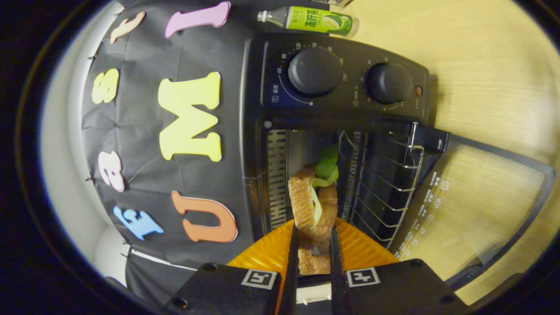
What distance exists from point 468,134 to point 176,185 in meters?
0.87

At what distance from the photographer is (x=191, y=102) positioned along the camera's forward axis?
607mm

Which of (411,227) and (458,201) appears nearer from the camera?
(458,201)

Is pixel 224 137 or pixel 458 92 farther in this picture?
pixel 224 137

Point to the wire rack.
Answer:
(385, 184)

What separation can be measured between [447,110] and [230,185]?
26.91 inches

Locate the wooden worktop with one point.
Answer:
(456, 26)

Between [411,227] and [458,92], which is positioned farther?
[411,227]

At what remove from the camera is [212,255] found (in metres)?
0.76

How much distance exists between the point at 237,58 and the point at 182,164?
0.51 metres

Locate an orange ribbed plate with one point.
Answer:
[360,249]

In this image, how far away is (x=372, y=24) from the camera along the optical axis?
213mm

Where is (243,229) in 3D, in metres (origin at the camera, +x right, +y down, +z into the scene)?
(-0.165, 0.345, 0.713)

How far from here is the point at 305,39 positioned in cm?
9.0

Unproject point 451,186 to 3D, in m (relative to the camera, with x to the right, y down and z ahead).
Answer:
(0.169, 0.039, 0.122)

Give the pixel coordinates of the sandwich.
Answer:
(313,208)

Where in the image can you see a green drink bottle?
(309, 20)

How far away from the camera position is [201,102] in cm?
60.7

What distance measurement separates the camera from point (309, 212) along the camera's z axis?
12.2 centimetres

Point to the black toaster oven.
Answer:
(337, 110)

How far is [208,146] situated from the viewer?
0.65m

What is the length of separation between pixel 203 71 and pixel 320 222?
0.70 m

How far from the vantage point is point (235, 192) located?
2.234 ft
